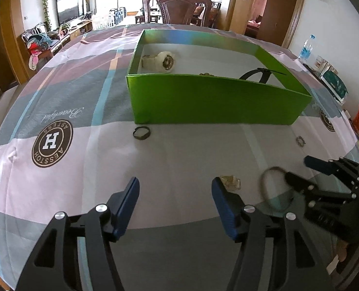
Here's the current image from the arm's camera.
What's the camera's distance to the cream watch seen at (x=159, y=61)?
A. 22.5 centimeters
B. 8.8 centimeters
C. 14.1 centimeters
A

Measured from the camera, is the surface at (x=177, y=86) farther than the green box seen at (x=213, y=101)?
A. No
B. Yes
A

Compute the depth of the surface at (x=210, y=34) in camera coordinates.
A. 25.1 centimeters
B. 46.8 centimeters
A

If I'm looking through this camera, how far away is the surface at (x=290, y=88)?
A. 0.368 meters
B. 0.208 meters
B

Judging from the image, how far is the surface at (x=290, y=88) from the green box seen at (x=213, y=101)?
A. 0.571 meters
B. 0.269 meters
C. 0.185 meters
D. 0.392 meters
C

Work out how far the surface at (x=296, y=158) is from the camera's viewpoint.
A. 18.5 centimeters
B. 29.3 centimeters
A

